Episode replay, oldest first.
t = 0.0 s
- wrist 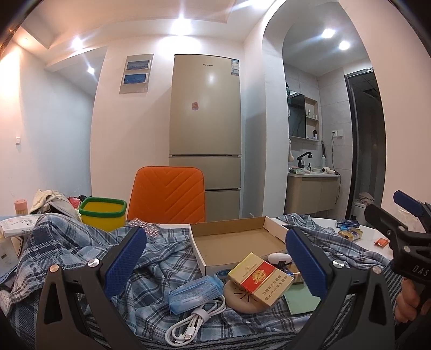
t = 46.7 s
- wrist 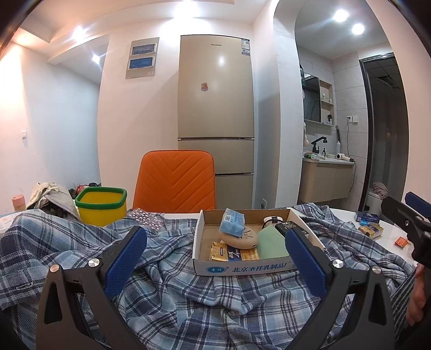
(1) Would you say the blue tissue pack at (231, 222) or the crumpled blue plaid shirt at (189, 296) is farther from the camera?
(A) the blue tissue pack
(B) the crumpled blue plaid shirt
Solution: A
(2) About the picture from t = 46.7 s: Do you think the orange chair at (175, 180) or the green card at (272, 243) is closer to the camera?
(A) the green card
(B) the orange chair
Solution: A
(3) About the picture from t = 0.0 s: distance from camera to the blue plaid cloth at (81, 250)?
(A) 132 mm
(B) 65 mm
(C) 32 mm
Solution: A
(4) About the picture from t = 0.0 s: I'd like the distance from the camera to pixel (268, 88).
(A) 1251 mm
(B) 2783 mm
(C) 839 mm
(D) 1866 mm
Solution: A
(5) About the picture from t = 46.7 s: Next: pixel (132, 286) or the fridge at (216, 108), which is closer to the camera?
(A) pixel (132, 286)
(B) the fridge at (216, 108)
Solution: A
